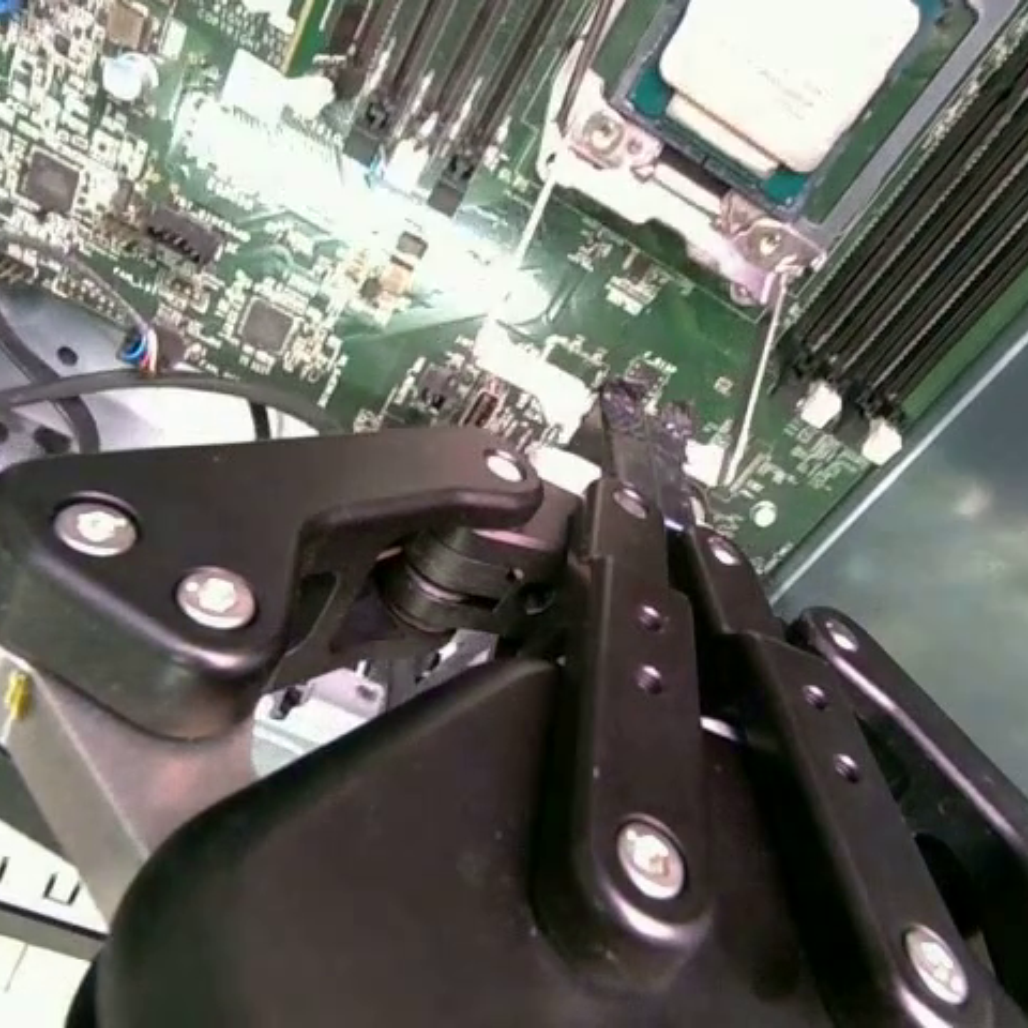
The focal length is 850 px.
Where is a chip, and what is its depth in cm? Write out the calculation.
Pixel: (48, 183)
Edge pixels: (24, 174), (76, 193)
Apparent span = sqrt((76 - 24)^2 + (193 - 174)^2) = 55 px
Physical span: about 1.3 cm
Depth = focal length * physical span / apparent span = 850 * 1.3 / 55 = 20.1 cm
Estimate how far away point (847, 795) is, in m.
0.080
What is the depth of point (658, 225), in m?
0.206
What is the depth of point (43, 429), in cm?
25.8
